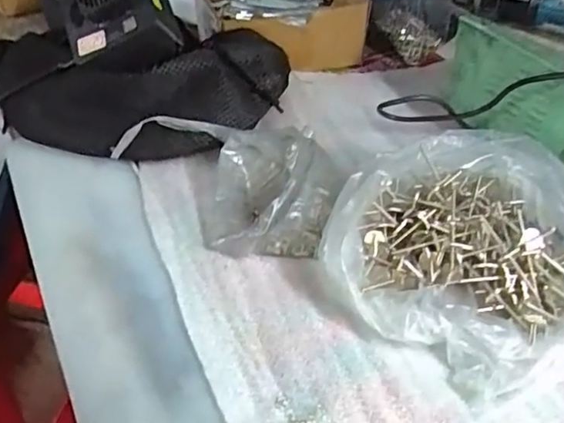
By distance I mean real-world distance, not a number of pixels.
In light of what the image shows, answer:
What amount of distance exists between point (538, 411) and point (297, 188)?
20.8cm

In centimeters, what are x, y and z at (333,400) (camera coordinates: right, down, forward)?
(2.9, 10.8, 34.5)

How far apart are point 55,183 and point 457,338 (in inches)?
13.21

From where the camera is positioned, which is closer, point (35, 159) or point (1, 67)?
point (35, 159)

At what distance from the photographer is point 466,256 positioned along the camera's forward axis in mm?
409

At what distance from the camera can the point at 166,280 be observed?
16.09 inches

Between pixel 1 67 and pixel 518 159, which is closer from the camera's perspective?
pixel 518 159

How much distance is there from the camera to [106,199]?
0.47 m

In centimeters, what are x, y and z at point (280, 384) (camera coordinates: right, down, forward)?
(-0.1, 10.1, 35.3)

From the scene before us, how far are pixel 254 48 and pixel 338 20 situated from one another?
0.332ft

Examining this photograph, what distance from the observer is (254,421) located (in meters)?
0.33

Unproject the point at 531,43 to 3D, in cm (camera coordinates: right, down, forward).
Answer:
(21.1, -14.2, 50.2)

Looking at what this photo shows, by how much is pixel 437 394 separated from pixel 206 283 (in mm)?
166

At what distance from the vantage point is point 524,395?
353mm

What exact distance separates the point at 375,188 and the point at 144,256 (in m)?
0.17

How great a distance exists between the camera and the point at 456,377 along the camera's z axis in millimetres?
357

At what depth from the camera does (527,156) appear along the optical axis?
44.0 centimetres

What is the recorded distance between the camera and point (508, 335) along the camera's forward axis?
1.166 ft

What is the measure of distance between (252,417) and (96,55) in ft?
1.02

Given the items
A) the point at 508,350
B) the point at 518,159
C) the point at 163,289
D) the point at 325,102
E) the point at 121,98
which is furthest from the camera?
the point at 325,102

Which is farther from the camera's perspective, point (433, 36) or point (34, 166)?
point (433, 36)

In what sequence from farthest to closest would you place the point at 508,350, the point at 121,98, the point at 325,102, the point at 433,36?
1. the point at 433,36
2. the point at 325,102
3. the point at 121,98
4. the point at 508,350

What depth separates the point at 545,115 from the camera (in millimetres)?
490
